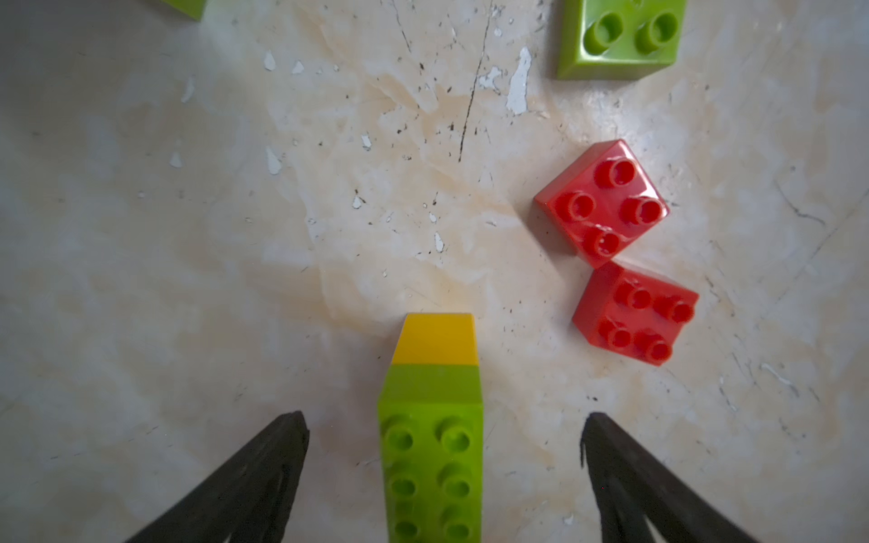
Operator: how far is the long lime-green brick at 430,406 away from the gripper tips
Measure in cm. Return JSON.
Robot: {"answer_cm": 1.5}
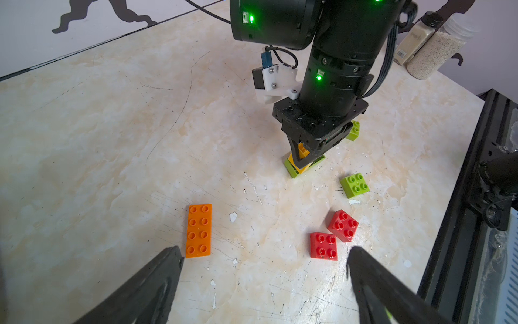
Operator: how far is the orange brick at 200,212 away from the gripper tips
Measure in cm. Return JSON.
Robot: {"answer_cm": 18.8}
